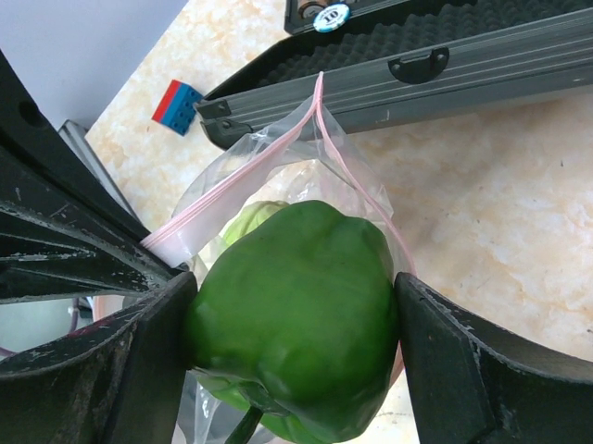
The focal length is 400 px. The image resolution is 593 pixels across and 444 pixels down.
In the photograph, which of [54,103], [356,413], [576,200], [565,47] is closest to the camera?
[356,413]

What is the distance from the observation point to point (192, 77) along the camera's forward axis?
59.0cm

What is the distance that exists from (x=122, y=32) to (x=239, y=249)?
2.258ft

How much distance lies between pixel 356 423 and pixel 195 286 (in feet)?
0.226

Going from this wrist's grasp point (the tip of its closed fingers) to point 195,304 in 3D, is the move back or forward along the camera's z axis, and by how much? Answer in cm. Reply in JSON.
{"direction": "back", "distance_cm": 2.5}

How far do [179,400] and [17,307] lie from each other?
2.171 feet

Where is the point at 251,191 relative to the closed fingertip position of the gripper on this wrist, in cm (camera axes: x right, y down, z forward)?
(-1.7, -3.3, 0.5)

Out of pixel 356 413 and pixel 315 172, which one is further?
pixel 315 172

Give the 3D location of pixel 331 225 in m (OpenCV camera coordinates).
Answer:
(0.013, 0.001, 0.144)

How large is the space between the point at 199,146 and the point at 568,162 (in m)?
0.426

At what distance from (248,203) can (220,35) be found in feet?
1.672

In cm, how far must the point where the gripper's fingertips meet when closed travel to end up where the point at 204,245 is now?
3.7

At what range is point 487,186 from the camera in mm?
364

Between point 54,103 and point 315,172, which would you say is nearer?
point 315,172

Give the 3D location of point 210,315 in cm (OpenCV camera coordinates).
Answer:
(-2.5, 2.8, 11.9)

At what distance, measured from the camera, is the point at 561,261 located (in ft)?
1.059

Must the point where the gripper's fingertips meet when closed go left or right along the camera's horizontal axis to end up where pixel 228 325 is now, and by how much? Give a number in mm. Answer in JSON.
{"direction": "left", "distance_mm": 20}

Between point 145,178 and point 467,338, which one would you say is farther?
point 145,178

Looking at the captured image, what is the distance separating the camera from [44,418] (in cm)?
5.9

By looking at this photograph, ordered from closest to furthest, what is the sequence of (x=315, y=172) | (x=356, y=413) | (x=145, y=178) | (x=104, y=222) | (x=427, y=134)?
1. (x=356, y=413)
2. (x=104, y=222)
3. (x=315, y=172)
4. (x=427, y=134)
5. (x=145, y=178)

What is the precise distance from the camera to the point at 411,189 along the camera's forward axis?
39.7 centimetres

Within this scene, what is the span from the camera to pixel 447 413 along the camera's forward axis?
9.4cm

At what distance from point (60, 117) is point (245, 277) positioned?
0.720 meters

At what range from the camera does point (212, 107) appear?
29.1 centimetres

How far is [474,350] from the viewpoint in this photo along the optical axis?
0.080 meters

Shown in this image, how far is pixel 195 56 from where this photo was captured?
59.9 centimetres

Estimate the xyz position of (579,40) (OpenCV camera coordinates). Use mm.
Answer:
(143, -92, 196)
